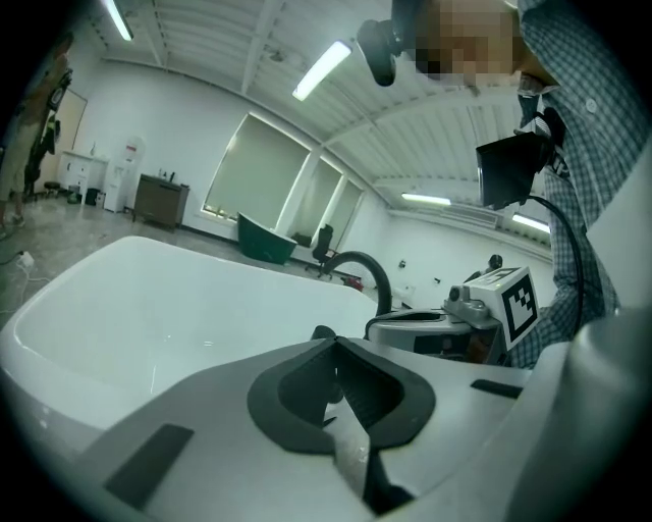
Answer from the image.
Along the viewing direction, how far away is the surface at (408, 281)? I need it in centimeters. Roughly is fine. about 407 cm
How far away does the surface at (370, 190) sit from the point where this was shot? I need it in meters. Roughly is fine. about 4.24 m
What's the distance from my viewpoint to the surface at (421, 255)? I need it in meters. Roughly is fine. about 3.91 m
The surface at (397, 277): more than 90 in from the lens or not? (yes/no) yes
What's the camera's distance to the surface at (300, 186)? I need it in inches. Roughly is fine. about 131 in
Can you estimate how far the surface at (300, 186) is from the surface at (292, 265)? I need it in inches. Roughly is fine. about 72 in
